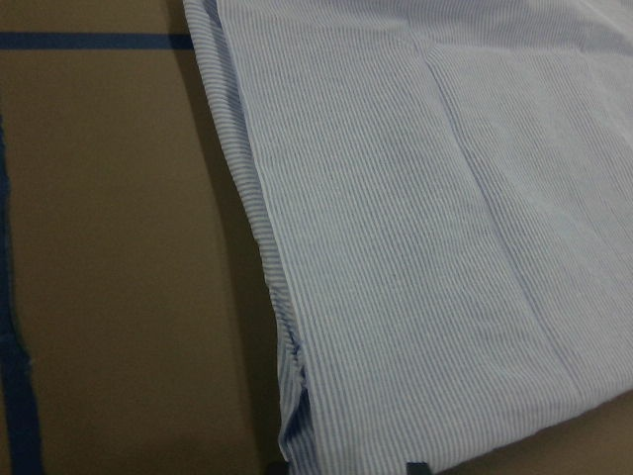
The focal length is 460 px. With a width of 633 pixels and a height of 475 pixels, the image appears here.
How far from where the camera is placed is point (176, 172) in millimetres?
213

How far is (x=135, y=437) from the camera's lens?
0.170 meters

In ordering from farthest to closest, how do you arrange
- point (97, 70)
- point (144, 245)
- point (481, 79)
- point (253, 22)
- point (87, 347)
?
1. point (481, 79)
2. point (253, 22)
3. point (97, 70)
4. point (144, 245)
5. point (87, 347)

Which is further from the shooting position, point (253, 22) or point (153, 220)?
point (253, 22)

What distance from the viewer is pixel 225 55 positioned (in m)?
0.235

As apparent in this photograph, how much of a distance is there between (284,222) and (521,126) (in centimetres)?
16.4

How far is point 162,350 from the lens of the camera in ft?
0.603

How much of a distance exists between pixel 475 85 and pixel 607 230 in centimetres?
11.3

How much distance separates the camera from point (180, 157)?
0.216m

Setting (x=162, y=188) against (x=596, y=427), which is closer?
(x=162, y=188)

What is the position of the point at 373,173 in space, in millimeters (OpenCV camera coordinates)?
(27, -32, 223)

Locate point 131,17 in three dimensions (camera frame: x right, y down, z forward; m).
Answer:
(-0.096, -0.115, 0.237)

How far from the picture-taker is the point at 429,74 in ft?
0.866

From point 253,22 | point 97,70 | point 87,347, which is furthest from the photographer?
point 253,22

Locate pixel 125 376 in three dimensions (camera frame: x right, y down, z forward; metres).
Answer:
(-0.073, 0.052, 0.176)

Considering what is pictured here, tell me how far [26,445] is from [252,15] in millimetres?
220

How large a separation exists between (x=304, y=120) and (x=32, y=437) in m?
0.172

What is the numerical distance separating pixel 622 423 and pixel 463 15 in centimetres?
25.4

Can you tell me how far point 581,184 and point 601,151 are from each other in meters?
0.038

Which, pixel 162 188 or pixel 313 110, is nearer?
pixel 162 188

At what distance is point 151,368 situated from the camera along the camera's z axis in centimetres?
18.0

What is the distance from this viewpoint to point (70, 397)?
167mm

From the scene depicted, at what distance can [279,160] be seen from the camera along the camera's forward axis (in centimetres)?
21.7
